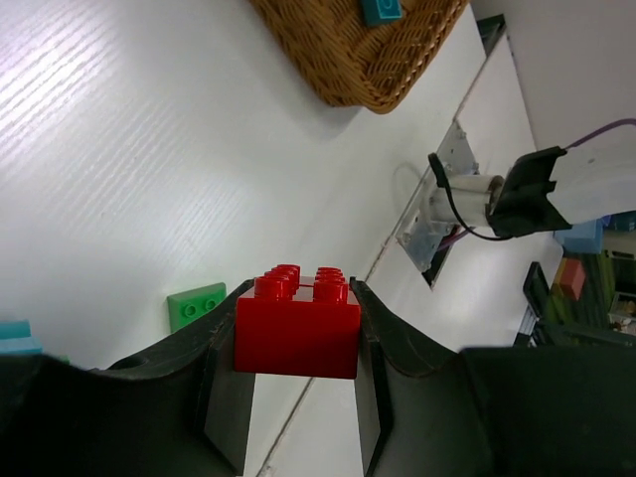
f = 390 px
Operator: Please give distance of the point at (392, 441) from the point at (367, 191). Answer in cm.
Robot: 38.0
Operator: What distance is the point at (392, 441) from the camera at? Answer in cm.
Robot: 6.7
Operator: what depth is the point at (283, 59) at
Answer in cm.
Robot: 33.7
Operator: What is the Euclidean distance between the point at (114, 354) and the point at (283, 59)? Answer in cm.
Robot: 27.0
